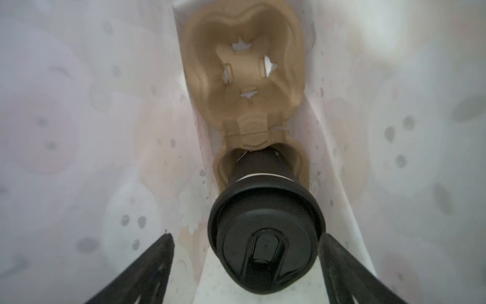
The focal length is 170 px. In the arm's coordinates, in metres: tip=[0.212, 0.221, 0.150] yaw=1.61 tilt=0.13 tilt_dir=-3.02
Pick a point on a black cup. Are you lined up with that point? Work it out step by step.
Black cup: at (267, 226)
Spot straight below the gripper: (245, 216)
Error right in the picture ≈ 0.016 m
Error up in the picture ≈ -0.007 m
Picture right, in the arm's axes = (cos(yaw), sin(yaw)) = (cos(1.61), sin(1.61)) = (-0.039, 0.999)
Picture up, in the arm's axes = (-sin(yaw), cos(yaw)) = (-0.999, -0.039)
Move = error right · picture right + error up · picture up = 0.016 · (-0.039, 0.999) + (-0.007) · (-0.999, -0.039) = (0.006, 0.016) m
New position = tip + move = (0.212, 0.221) + (0.006, 0.016) = (0.218, 0.237) m
Distance to move = √(0.006² + 0.016²) = 0.017 m
Lined up (within 0.02 m)? 0.017 < 0.02, so yes
